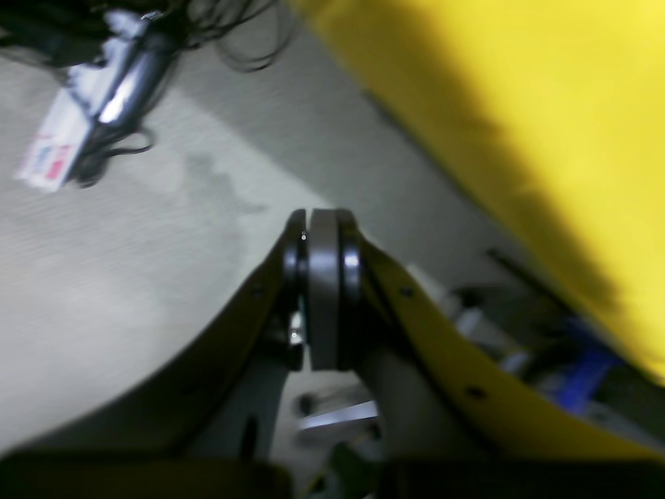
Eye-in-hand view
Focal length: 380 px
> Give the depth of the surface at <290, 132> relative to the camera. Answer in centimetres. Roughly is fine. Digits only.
87
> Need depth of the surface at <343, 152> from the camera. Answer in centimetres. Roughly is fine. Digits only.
93
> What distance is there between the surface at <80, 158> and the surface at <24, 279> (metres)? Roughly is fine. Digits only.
0.30
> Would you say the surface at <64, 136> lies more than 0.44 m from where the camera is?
yes
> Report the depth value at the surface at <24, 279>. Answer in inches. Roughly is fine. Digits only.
31
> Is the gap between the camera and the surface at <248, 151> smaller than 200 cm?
yes
